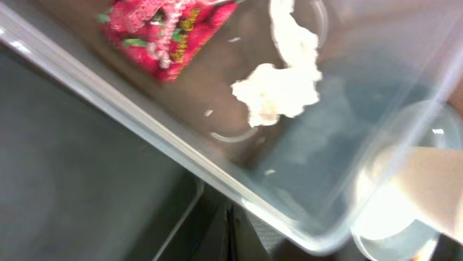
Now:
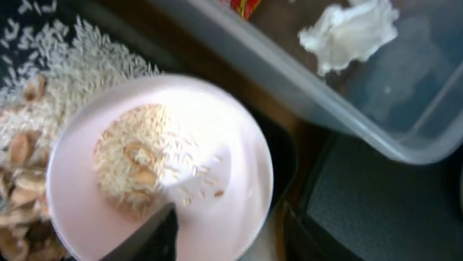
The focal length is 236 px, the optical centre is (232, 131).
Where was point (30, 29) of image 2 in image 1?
out of view
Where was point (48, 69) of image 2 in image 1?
out of view
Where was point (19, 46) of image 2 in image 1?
out of view
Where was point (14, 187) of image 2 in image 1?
out of view
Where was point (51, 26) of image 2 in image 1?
out of view
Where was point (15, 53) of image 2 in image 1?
out of view
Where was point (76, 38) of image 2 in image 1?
out of view
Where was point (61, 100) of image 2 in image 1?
out of view
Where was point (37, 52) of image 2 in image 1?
out of view
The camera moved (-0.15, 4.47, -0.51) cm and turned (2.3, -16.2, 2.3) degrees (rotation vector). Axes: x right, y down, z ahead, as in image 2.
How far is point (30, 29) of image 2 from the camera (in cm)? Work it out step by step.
In image 1: out of view, so can't triangulate
Depth ≈ 15.6 cm
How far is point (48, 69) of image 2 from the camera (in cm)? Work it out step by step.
In image 1: out of view, so can't triangulate
Depth ≈ 15.9 cm
